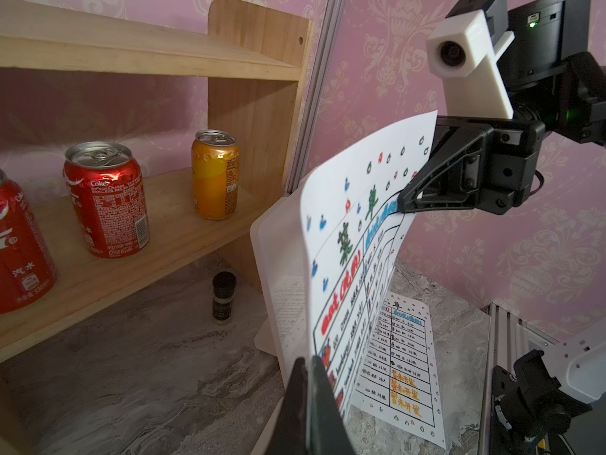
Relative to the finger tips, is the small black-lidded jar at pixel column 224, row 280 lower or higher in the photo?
higher
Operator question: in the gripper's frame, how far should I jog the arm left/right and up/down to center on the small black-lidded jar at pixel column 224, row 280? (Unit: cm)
15.1 cm to the left, then 20.3 cm down
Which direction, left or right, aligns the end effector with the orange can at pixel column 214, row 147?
left
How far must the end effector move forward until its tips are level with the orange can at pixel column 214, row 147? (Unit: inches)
approx. 11.0 in
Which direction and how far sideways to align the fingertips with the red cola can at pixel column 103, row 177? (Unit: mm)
198 mm to the left
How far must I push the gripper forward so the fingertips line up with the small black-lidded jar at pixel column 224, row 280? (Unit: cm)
approx. 30.3 cm
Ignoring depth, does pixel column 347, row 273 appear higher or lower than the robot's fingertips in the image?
higher
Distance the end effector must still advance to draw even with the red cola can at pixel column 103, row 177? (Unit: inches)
approx. 6.9 in
